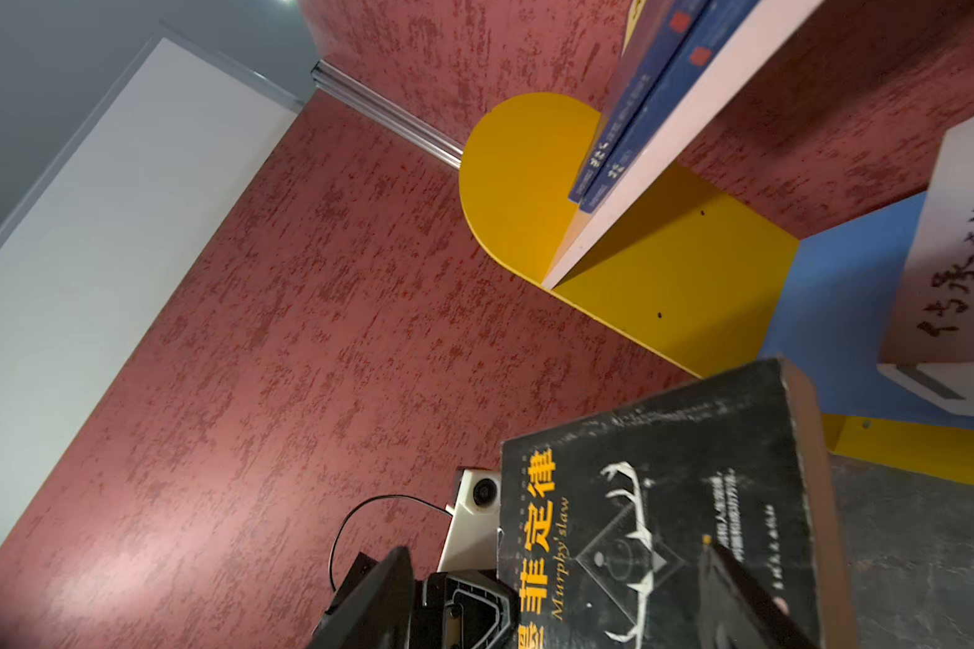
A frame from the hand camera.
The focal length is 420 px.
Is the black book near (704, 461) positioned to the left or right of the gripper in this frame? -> Right for the black book near (704, 461).
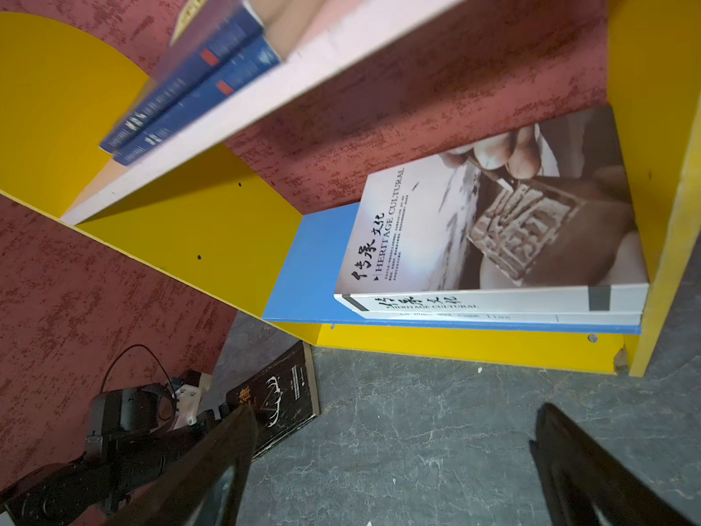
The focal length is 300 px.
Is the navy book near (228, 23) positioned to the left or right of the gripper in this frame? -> Left for the navy book near (228, 23).
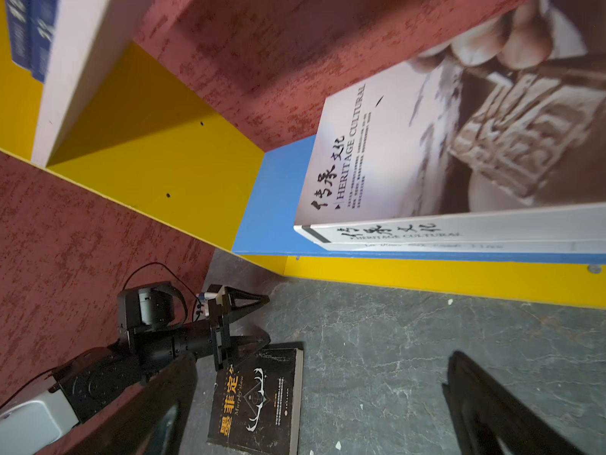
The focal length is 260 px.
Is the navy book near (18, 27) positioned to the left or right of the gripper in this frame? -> Left for the navy book near (18, 27).
